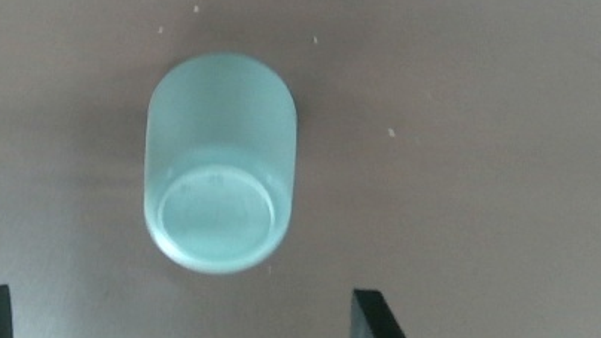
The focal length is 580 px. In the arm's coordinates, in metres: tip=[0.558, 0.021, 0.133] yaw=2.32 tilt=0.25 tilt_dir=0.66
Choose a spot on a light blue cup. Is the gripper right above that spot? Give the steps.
Light blue cup: at (223, 116)
Where the gripper would land: (197, 200)
Gap right in the picture: about 0.010 m
Gap up in the picture: about 0.021 m
Picture right, in the arm's axes = (cos(yaw), sin(yaw)) = (cos(2.32), sin(2.32)) = (-0.681, 0.732)
Picture up, in the arm's axes = (-sin(yaw), cos(yaw)) = (-0.732, -0.681)
Move = gap right * picture right + gap up * picture up = 0.010 * (-0.681, 0.732) + 0.021 * (-0.732, -0.681) = (-0.022, -0.007) m
Target = tip + move = (0.558, 0.021) + (-0.022, -0.007) = (0.536, 0.014) m
Distance to move = sqrt((-0.022)^2 + (-0.007)^2) = 0.023 m
Lined up (within 0.02 m)? 0.023 >= 0.02, so no
